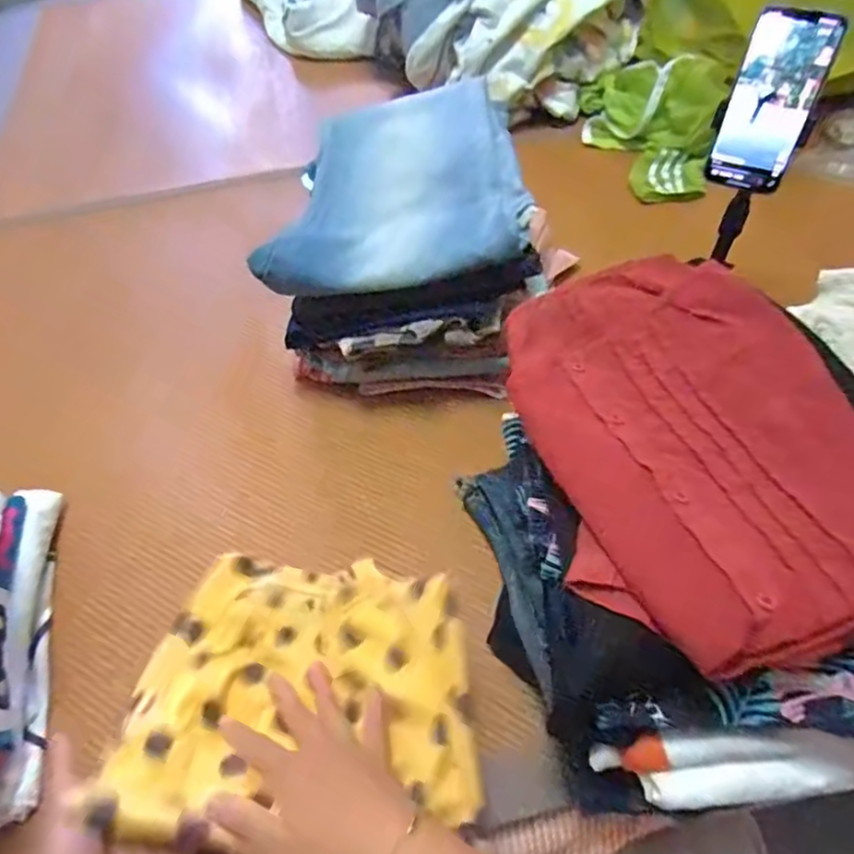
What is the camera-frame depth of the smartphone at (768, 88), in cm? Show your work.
Edges: (809, 9), (737, 189)
Real size parallel to the image plane ≈ 18.4 cm
Apparent size = √((809 − 737)² + (189 − 9)²) = 194 px
Focal length ≈ 620 px
Distance = focal length × real size ÷ apparent size = 620 × 18.4 ÷ 194 = 58.8 cm
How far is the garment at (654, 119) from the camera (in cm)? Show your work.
Edges: (650, 59), (650, 204)
Real size parallel to the image plane ≈ 21.4 cm
Apparent size = 204 − 59 = 145 px
Distance = focal length × real size ÷ apparent size = 620 × 21.4 ÷ 145 = 91.5 cm
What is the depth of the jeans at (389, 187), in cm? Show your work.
Edges: (247, 264), (528, 191)
Real size parallel to the image plane ≈ 30.8 cm
Apparent size = √((528 − 247)² + (264 − 191)²) = 290 px
Distance = focal length × real size ÷ apparent size = 620 × 30.8 ÷ 290 = 65.8 cm
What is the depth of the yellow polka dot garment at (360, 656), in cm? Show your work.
Edges: (87, 784), (482, 782)
Real size parallel to the image plane ≈ 31.1 cm
Apparent size = √((482 − 87)² + (784 − 782)²) = 395 px
Distance = focal length × real size ÷ apparent size = 620 × 31.1 ÷ 395 = 48.8 cm
